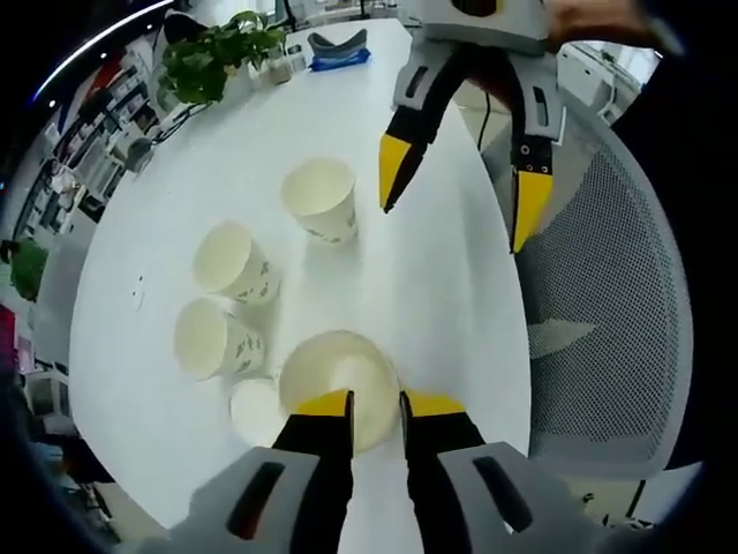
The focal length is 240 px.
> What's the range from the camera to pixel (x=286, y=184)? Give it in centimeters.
21 centimeters
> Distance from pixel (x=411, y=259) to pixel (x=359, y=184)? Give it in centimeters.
13 centimeters
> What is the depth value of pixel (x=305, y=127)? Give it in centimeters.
38 centimeters
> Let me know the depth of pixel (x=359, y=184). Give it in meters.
0.31 meters
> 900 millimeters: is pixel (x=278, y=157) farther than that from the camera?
no
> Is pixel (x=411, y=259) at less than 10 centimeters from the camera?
no
